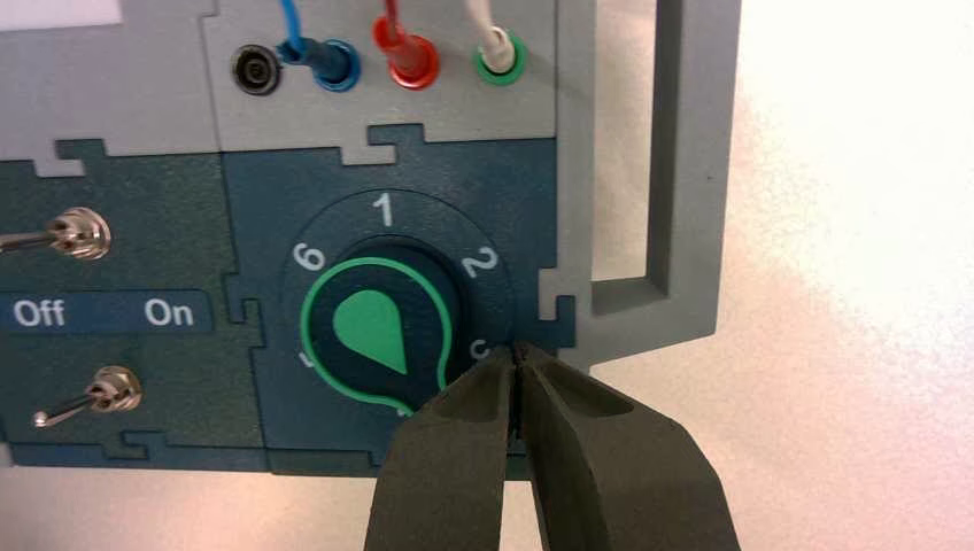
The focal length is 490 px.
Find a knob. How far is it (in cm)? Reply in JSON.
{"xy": [372, 331], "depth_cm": 13.0}
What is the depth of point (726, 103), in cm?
12.9
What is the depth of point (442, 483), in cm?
7.0
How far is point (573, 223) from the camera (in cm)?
14.0
